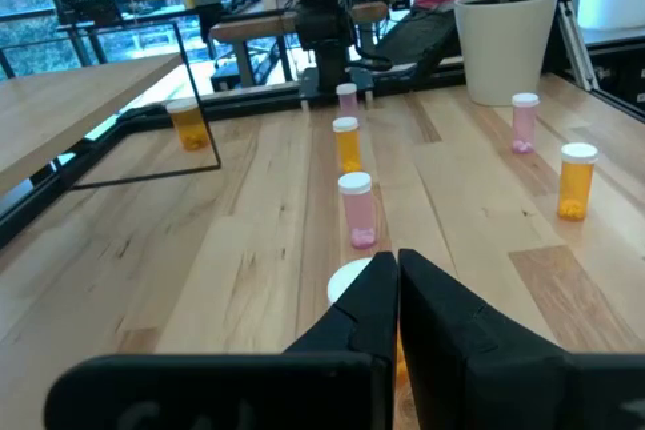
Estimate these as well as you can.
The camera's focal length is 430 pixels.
Question: The white pot at pixel (501, 43) — how wide is it in reality? Tell me briefly.
Answer: Something like 11.2 cm.

Question: I'd like the distance from the camera to the white pot at pixel (501, 43). Answer in a sentence.
Answer: I'd estimate 56.8 cm.

